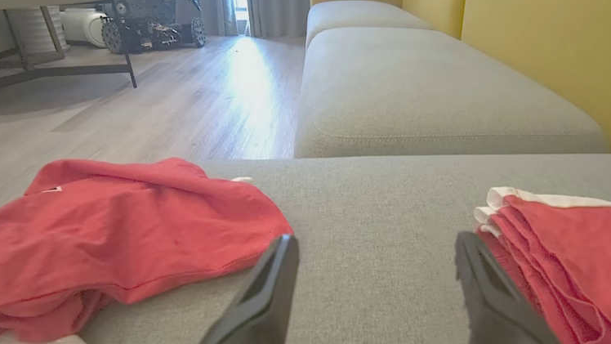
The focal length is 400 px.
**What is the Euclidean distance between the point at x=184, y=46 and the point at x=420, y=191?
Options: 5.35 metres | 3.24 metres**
3.24 metres

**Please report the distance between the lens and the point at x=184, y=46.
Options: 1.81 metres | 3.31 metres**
3.31 metres

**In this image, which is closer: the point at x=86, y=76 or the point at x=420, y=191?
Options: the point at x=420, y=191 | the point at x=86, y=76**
the point at x=420, y=191

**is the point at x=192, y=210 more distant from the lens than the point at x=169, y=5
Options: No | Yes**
No

